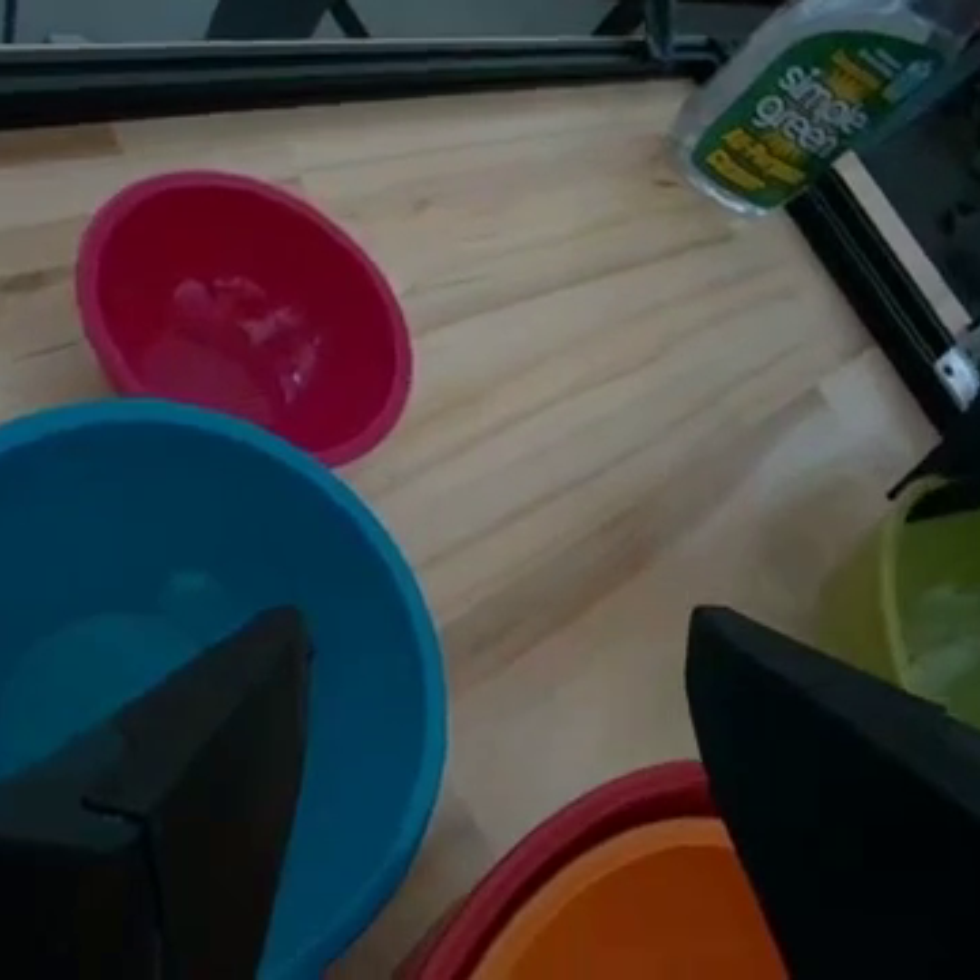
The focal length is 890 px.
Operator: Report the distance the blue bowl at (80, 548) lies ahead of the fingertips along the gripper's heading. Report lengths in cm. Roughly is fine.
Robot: Roughly 14 cm ahead of the tips.
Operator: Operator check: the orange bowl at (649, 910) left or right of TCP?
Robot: That's right.
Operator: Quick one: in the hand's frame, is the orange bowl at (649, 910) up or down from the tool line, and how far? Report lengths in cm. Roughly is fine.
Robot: The gripper should go 13 cm down.
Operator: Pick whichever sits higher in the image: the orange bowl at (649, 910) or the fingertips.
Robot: The fingertips are higher in the image.
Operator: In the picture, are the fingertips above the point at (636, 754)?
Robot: Yes.
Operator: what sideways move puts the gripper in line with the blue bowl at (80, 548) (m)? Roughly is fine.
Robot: Best guess: 0.11 m to the left.
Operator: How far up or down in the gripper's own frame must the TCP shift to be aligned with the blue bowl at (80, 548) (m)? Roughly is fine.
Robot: The gripper should go 0.04 m down.
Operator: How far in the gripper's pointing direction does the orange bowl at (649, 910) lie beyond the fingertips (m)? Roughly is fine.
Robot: Around 0.09 m forward.
